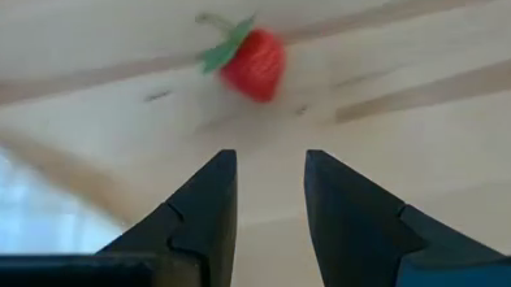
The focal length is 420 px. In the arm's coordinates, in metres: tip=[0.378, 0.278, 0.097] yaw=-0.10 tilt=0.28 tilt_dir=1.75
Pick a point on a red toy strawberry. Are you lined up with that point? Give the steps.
Red toy strawberry: at (246, 57)
Going straight down, the gripper lands at: (277, 119)
Offset right in the image ~ -0.014 m
Offset up in the image ~ 0.032 m
Image right, in the arm's axes = (cos(yaw), sin(yaw)) = (cos(-0.10), sin(-0.10)) = (0.995, -0.100)
Image up, in the arm's axes = (-sin(yaw), cos(yaw)) = (0.100, 0.995)
Move = offset right * image right + offset up * image up = -0.014 * (0.995, -0.100) + 0.032 * (0.100, 0.995) = (-0.011, 0.033) m
Goal = tip + move = (0.378, 0.278) + (-0.011, 0.033) = (0.367, 0.311) m
Length of the move = sqrt((-0.011)**2 + 0.033**2) = 0.035 m
Lined up (within 0.02 m)? 0.035 >= 0.02, so no
